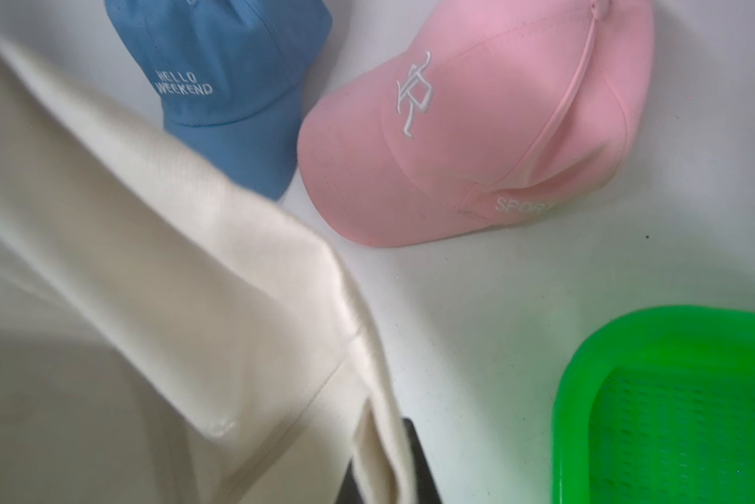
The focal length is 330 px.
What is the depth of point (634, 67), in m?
0.202
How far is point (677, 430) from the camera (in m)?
0.236
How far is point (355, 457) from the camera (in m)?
0.085
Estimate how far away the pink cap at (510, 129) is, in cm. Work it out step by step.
True size ≈ 15.6 cm
Edges: (421, 29), (572, 198)
Size in the image = √((572 − 421)² + (198 − 29)²) = 227 px
Depth = focal length × true size ÷ size in the image = 330 × 15.6 ÷ 227 = 22.7 cm
